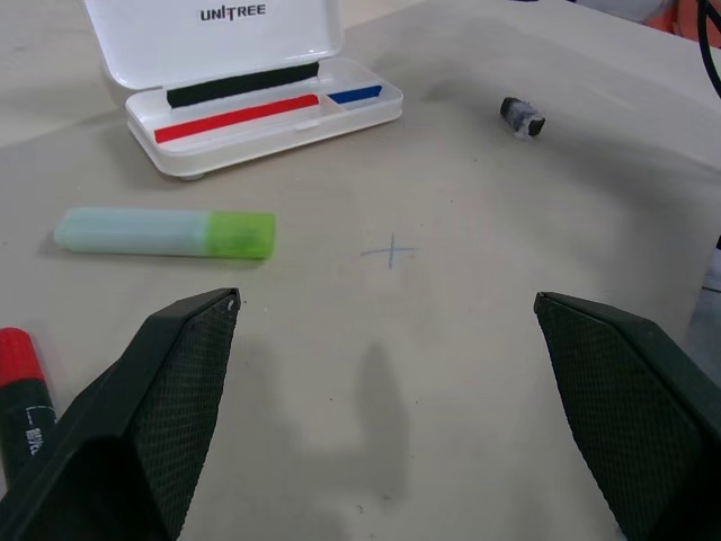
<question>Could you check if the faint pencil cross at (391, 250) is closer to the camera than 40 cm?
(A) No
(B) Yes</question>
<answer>B</answer>
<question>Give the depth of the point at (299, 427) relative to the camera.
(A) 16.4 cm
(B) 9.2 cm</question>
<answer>A</answer>
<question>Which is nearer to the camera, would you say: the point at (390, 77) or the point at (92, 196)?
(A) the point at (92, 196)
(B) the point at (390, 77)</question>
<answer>A</answer>
